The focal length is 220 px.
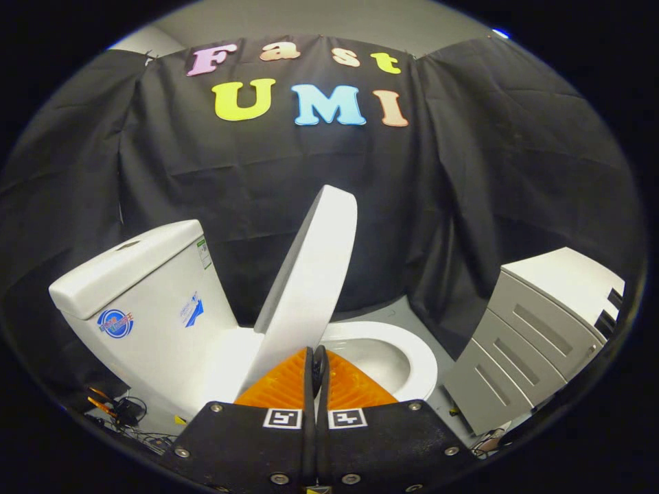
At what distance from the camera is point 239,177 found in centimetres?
86.8

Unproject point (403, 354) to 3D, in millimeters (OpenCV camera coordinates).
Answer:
(149, 241, 381)

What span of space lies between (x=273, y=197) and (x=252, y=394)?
927 millimetres

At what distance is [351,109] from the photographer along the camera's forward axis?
3.030 ft

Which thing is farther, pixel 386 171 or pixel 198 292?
pixel 386 171

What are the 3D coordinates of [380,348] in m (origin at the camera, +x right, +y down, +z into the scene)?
(0.110, 0.243, 0.418)

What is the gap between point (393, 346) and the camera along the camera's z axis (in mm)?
401

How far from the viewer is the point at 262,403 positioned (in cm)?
7.3

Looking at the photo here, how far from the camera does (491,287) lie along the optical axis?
2.853 ft

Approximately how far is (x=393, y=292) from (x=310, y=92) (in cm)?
131.6

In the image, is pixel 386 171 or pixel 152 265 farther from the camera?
pixel 386 171

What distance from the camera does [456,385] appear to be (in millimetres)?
489

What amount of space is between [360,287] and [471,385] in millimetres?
791

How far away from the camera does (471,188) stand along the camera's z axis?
2.926 feet

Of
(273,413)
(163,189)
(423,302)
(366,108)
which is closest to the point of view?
(273,413)

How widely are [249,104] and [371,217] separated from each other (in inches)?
34.17

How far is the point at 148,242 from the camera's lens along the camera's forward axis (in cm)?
23.5

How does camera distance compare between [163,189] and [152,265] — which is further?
[163,189]

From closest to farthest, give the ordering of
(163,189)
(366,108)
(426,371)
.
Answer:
(426,371) < (163,189) < (366,108)

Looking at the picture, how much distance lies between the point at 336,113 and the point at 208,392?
1.243 metres

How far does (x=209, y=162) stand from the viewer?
0.815m

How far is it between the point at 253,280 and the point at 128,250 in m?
0.816

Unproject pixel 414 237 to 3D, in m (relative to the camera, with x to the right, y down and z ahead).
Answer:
(0.468, -0.061, 1.173)
